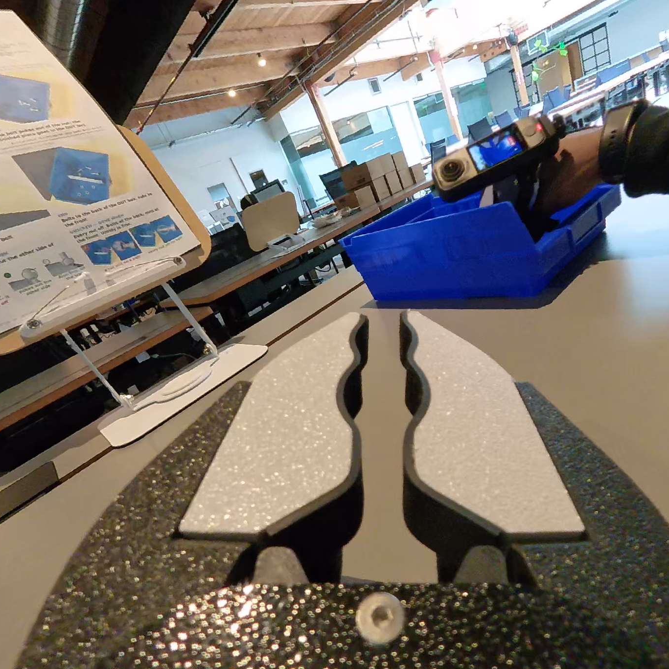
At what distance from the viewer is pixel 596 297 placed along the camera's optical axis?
329 millimetres

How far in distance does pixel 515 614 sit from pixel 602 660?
0.01 metres

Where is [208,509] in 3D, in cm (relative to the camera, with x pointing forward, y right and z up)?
(6.9, -2.1, -3.0)

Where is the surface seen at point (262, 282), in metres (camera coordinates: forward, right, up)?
(2.076, -0.346, 0.256)

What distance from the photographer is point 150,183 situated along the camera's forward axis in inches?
25.40

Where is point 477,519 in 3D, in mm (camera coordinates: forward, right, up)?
(62, 24, -31)

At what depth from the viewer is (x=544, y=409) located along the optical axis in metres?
0.08

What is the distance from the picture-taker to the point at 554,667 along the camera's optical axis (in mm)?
41

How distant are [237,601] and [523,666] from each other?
0.119 ft

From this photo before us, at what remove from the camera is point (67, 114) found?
2.050 ft

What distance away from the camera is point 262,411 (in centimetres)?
9.0

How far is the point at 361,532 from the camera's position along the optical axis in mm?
217

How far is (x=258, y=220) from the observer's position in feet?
7.05

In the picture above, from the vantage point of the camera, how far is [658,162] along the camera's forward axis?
0.31 metres
